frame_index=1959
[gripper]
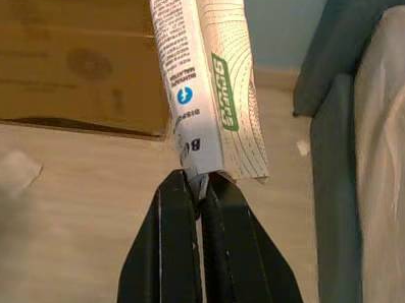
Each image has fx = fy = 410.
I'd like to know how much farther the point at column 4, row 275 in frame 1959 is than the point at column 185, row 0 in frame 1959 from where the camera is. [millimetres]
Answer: Roughly 677 millimeters.
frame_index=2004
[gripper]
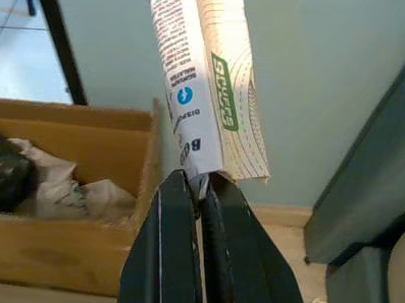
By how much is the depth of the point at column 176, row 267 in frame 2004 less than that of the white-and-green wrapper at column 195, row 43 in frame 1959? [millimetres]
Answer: 35 millimeters.
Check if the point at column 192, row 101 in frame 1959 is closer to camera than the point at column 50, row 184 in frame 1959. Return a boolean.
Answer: True
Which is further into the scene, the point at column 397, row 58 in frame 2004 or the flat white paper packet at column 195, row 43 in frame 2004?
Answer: The point at column 397, row 58 in frame 2004.
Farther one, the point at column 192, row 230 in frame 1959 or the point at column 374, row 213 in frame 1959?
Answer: The point at column 374, row 213 in frame 1959.
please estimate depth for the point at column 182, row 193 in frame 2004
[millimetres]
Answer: Roughly 92 millimeters.
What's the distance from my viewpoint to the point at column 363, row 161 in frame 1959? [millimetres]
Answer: Roughly 660 millimeters.
